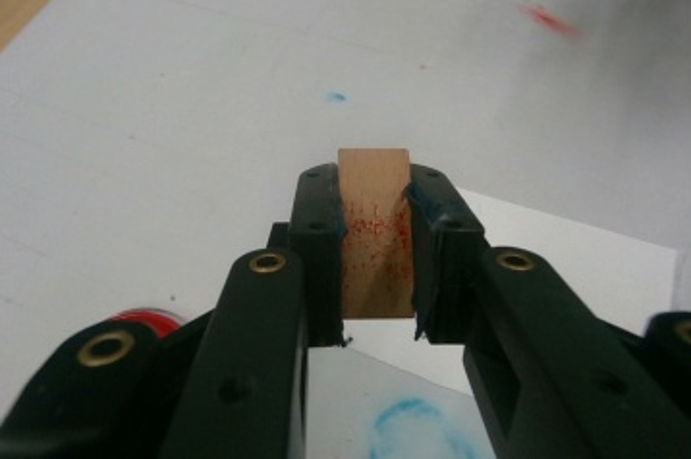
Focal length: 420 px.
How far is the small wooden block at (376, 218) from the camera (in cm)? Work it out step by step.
Physical span ≈ 4.1 cm
Endpoints: (374, 150), (379, 318)
Apparent span = √((379 − 374)² + (318 − 150)²) = 168 px
Distance from the camera = focal length × physical span ÷ apparent span = 420 × 4.1 ÷ 168 = 10.2 cm
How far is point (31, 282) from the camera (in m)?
0.238
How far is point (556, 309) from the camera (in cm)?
6.6
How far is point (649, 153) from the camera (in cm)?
22.9
